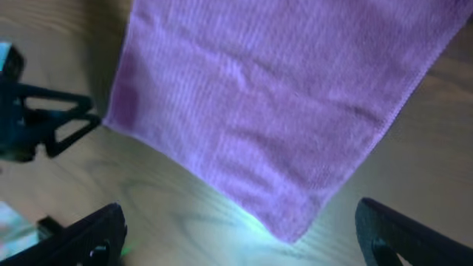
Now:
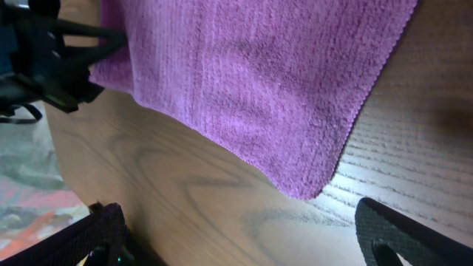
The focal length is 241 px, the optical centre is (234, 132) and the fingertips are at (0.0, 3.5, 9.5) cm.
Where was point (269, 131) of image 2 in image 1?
[268, 197]
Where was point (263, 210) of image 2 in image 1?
[255, 245]
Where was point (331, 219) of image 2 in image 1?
[302, 254]
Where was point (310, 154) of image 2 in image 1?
[300, 220]
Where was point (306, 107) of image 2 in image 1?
[303, 194]
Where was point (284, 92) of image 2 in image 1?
[288, 180]
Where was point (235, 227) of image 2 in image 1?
[227, 255]
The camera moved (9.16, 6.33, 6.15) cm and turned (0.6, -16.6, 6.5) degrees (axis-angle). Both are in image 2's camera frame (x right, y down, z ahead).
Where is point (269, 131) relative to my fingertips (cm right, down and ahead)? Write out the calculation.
Match in image 1: (268, 197)
Lens distortion: small
With the camera's turn undone = (268, 197) rotated by (-0.6, 16.6, -6.5) degrees = (353, 197)
Parallax in x = 353 - 269 = 84 px
Pixels from centre = 353 - 234 = 119 px
Depth = (focal length * move right - pixels from centre * move ahead) / parallax = (241 * 9.16 - 119 * 6.15) / 84 = (2207.56 - 731.85) / 84 = 1475.71 / 84 = 17.6 cm
Right of the camera = (x - centre x) * depth / focal length = (269 - 234) * 17.6 / 241 = 2.6 cm
Down from the camera = (y - centre y) * depth / focal length = (131 - 132) * 17.6 / 241 = -0.1 cm
From the fingertips = (right, down, depth) - fingertips = (2.6, -0.1, 17.6) - (0.0, 3.5, 9.5) = (2.6, -3.6, 8.1) cm
If I closed now, would that point be between the fingertips? no
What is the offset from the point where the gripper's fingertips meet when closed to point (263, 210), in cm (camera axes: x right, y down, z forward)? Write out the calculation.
Match in image 1: (255, 245)
Lens distortion: small
With the camera's turn undone = (255, 245) rotated by (-0.6, 16.6, -6.5) degrees = (344, 250)
Parallax in x = 344 - 263 = 81 px
Pixels from centre = 344 - 234 = 110 px
Depth = (focal length * move right - pixels from centre * move ahead) / parallax = (241 * 9.16 - 110 * 6.15) / 81 = (2207.56 - 676.5) / 81 = 1531.06 / 81 = 18.9 cm
Right of the camera = (x - centre x) * depth / focal length = (263 - 234) * 18.9 / 241 = 2.3 cm
Down from the camera = (y - centre y) * depth / focal length = (210 - 132) * 18.9 / 241 = 6.1 cm
From the fingertips = (right, down, depth) - fingertips = (2.3, 6.1, 18.9) - (0.0, 3.5, 9.5) = (2.3, 2.6, 9.4) cm
If I closed now, would that point be between the fingertips? no
